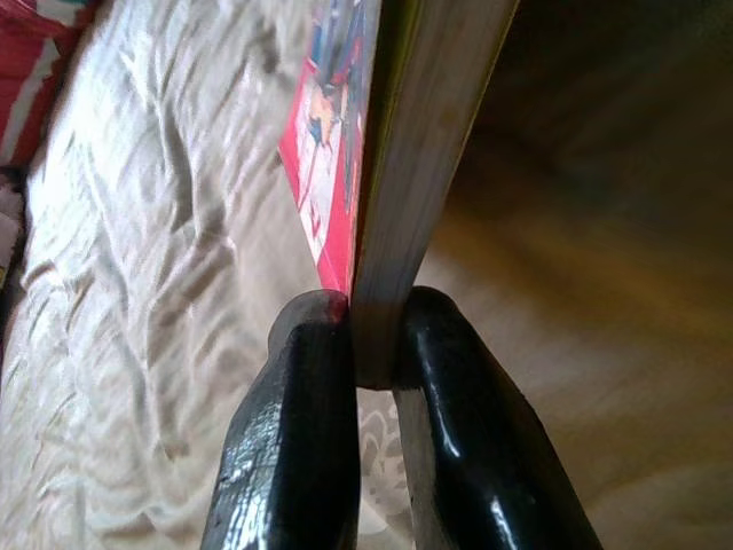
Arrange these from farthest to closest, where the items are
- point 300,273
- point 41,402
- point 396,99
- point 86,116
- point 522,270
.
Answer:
point 86,116
point 41,402
point 300,273
point 522,270
point 396,99

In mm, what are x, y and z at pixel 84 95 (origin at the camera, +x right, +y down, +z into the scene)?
(-457, -285, 747)

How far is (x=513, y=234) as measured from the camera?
146mm

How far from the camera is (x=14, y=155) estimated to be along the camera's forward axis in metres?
0.968

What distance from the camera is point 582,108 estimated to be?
0.137m

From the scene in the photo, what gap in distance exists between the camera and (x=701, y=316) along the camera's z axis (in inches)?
4.48

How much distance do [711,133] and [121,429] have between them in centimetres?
41.1

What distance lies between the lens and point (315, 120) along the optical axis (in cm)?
19.1

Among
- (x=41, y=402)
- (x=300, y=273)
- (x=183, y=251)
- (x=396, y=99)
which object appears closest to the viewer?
(x=396, y=99)

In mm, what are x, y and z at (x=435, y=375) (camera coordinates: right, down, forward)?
(11, 16, 68)

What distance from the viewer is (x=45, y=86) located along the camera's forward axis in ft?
2.872

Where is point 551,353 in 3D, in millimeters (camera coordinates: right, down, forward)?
(56, 25, 135)

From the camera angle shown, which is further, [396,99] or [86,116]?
[86,116]

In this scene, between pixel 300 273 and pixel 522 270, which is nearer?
pixel 522 270

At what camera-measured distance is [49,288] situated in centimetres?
66.0

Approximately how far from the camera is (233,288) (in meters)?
0.280

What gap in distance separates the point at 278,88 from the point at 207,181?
0.096 meters

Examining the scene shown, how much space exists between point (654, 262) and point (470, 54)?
0.304 feet

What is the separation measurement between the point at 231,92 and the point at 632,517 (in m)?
0.357

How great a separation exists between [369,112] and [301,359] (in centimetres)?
3.7

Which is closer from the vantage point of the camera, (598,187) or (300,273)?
(598,187)

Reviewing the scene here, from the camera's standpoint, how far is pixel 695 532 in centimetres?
11.8

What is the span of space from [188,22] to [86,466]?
439 millimetres
